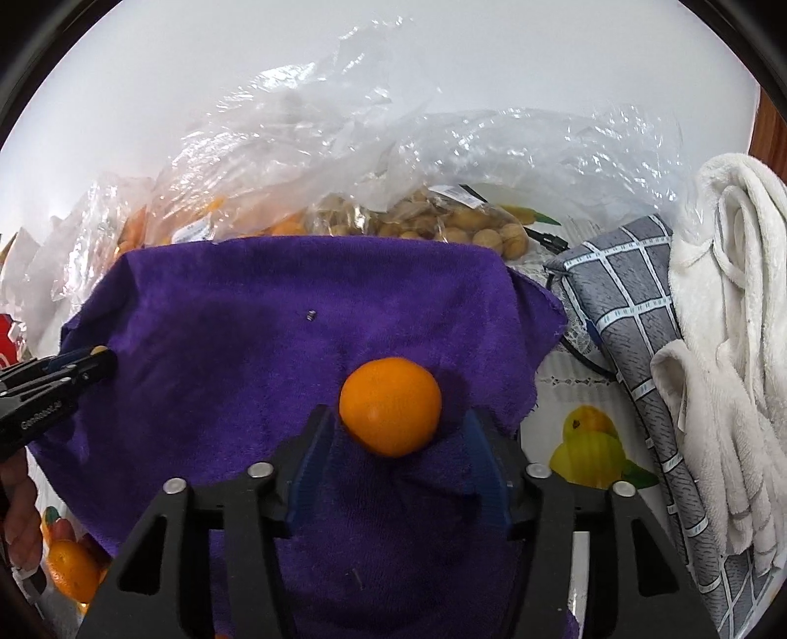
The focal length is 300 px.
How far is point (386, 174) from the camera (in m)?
0.174
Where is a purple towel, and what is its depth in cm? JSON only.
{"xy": [225, 367], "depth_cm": 15.9}
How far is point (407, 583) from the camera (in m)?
0.093
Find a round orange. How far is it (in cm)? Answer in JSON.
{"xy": [389, 402], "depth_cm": 10.9}
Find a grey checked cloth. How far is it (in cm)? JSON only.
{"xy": [613, 278], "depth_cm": 14.7}
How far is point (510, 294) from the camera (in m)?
0.145
